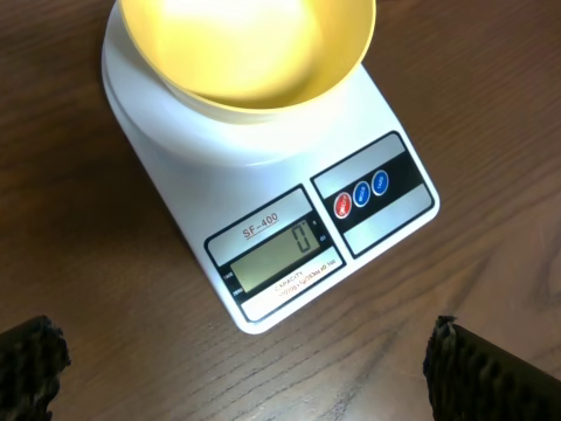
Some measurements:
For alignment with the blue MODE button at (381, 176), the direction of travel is right.
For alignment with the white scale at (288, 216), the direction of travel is right.
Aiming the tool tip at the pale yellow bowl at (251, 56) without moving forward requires zero centimetres to the right and six centimetres up.
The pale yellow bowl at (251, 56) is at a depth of twenty-one centimetres.
